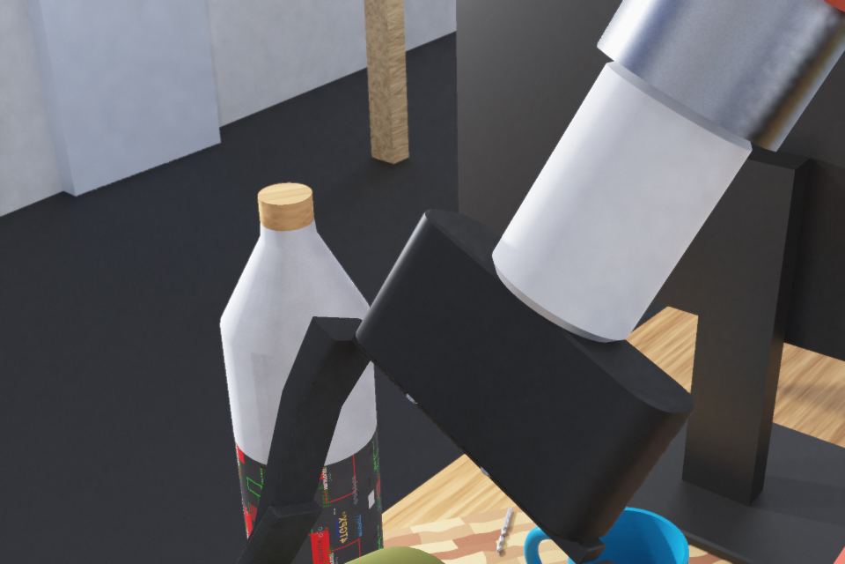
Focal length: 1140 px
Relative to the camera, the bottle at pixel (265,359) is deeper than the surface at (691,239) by 0.322 m.
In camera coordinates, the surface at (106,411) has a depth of 2.568 m.
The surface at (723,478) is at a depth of 0.856 m.
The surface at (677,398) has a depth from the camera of 0.312 m.
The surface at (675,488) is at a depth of 0.873 m.
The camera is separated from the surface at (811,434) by 0.947 m.
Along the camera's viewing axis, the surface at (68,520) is 2.236 m out.
